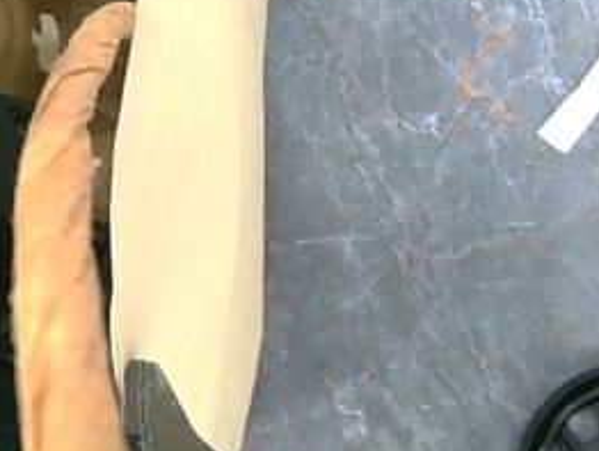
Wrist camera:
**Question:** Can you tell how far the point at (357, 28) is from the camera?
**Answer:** roughly 15.5 inches

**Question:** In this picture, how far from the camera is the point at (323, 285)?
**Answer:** roughly 15.4 inches

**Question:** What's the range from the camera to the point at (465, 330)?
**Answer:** roughly 15.7 inches

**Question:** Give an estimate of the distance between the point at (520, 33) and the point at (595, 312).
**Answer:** roughly 4.8 inches

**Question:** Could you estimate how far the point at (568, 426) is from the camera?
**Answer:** roughly 15.7 inches

